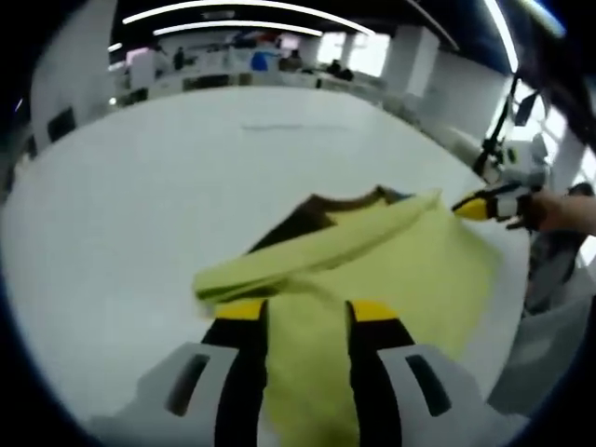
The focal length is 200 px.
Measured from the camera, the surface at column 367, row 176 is 30.4 centimetres away.
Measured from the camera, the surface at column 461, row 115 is 291.6 centimetres away.
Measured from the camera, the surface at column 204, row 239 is 16.8 centimetres away.
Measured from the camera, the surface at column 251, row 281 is 13.7 centimetres away.
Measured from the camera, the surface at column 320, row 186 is 25.9 centimetres away.
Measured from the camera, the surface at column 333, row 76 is 237.0 centimetres away.
